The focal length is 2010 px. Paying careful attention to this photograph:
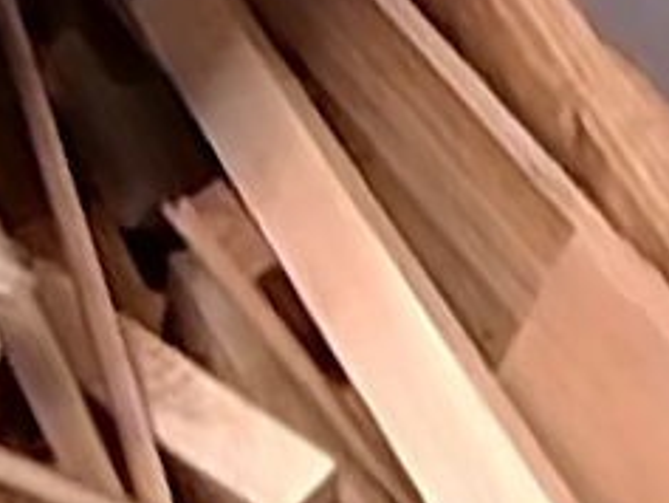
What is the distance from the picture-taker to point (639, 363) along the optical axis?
544 millimetres

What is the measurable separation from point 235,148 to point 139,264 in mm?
54

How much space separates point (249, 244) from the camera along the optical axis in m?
0.623

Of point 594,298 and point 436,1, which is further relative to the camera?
point 436,1

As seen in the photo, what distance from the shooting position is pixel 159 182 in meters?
0.673

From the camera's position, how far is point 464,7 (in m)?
0.628

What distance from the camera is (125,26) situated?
0.717 metres

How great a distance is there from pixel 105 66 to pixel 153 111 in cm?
2.6

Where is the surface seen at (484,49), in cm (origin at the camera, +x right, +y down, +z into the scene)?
(4.6, -6.2, 63.0)

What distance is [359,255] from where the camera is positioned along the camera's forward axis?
1.943 ft

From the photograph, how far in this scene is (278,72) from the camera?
655 millimetres

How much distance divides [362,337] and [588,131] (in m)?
0.088

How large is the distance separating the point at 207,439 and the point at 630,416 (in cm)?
11.7

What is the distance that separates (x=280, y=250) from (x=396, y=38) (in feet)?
0.261

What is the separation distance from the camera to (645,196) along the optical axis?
1.887 feet

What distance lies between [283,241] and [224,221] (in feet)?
0.077

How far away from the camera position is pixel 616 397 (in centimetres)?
55.1

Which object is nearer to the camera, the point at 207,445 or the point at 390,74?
the point at 207,445

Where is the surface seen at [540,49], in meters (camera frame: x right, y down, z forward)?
(0.060, -0.059, 0.599)

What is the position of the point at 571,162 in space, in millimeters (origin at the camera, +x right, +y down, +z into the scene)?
(69, -26, 595)

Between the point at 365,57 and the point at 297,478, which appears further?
the point at 365,57
